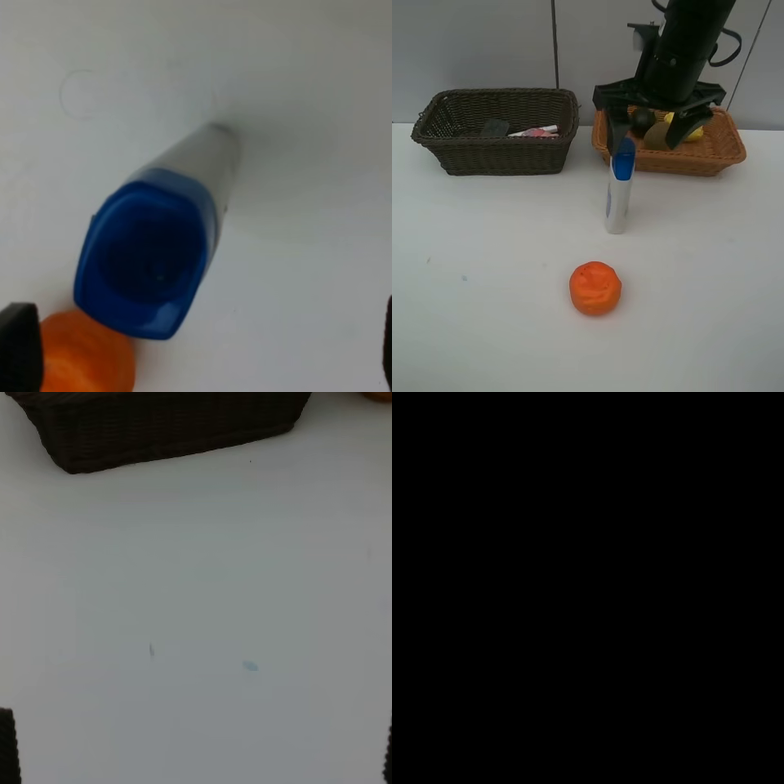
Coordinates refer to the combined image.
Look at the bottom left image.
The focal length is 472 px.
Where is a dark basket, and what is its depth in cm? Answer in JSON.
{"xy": [162, 416], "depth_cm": 45.9}
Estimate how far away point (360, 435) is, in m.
0.550
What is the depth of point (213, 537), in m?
0.457
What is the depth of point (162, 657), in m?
0.377
